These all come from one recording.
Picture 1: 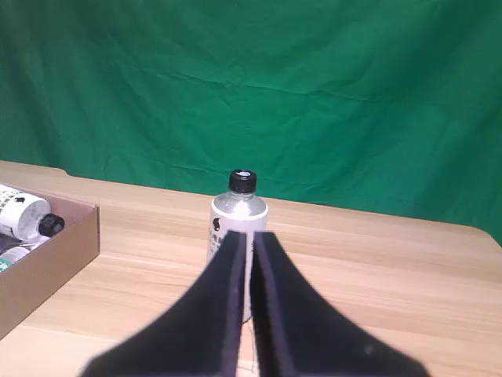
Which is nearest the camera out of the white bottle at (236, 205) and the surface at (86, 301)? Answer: the white bottle at (236, 205)
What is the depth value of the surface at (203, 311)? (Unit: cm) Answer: 7 cm
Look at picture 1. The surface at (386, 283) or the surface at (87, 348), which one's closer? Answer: the surface at (87, 348)
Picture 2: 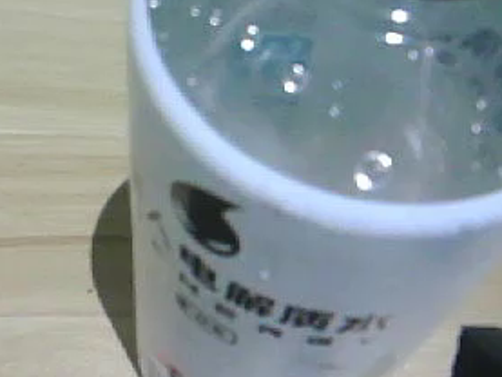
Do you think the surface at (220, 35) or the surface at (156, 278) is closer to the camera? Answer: the surface at (220, 35)
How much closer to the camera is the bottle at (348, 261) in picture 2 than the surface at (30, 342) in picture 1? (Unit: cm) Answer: 31 cm
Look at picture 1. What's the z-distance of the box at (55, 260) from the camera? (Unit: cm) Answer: 47 cm
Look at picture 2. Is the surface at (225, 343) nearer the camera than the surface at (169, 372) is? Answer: yes
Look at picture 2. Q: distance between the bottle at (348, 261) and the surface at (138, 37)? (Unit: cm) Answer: 4 cm
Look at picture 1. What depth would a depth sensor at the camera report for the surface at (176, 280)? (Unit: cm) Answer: 54 cm
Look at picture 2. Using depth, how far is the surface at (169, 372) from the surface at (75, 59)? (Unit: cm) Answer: 13 cm
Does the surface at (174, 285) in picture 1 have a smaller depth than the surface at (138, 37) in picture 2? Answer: no
